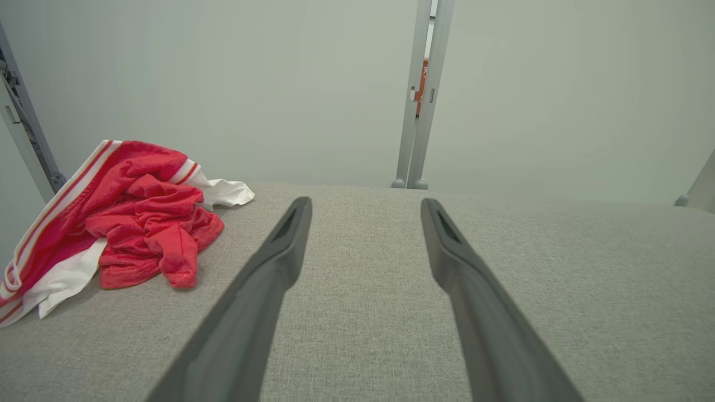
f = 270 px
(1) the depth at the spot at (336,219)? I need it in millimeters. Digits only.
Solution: 368
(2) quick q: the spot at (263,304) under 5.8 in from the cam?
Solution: yes
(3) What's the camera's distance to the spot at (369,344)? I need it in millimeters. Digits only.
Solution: 217
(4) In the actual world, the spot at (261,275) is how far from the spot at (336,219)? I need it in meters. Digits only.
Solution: 0.297
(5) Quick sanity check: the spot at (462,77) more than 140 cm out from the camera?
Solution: no
